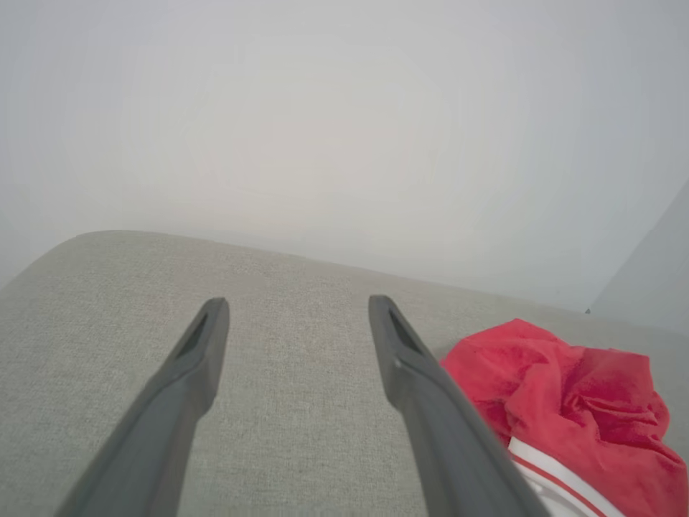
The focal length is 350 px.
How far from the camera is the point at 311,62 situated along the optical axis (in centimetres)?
46.8

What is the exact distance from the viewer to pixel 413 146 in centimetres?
56.6

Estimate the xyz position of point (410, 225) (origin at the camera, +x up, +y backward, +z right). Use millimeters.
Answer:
(61, -651, 117)

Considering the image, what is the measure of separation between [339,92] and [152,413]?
51.3cm

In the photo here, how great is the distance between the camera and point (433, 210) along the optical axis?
641 millimetres

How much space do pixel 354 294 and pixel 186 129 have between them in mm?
342

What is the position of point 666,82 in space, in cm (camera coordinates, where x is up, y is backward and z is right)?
(28.6, -58.9, 52.3)

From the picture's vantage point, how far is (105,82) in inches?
16.96

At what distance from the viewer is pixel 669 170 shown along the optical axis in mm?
683

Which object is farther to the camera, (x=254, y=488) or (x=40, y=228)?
(x=40, y=228)

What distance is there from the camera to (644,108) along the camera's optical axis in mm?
606

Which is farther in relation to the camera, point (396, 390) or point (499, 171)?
point (499, 171)

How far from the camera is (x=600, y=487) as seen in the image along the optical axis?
235mm

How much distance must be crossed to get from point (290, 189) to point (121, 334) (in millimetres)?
350

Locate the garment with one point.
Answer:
[571,408]

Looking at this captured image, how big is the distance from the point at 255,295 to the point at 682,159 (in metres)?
0.808

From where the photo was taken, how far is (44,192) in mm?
500

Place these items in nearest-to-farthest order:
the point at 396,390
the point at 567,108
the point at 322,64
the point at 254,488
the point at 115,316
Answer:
the point at 396,390 → the point at 254,488 → the point at 115,316 → the point at 322,64 → the point at 567,108
